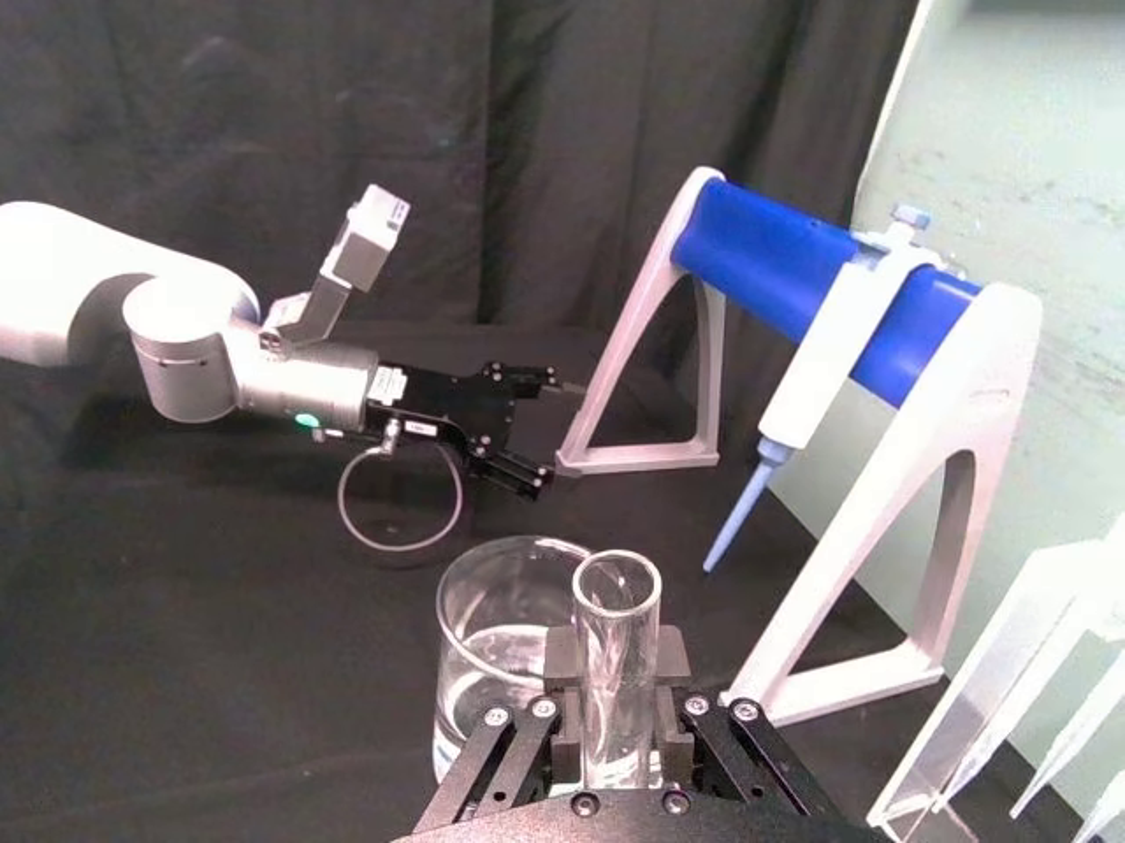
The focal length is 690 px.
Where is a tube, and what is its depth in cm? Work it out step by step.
Pixel: (616, 580)
Edge pixels: (580, 669), (654, 669)
Span in pixels = 654 − 580 = 74 px
Real span ≈ 1.4 cm
Depth = focal length × real span ÷ span in pixels = 690 × 1.4 ÷ 74 = 13.1 cm
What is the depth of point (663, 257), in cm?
55.3
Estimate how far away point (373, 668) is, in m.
0.417
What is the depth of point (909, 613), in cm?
87.7
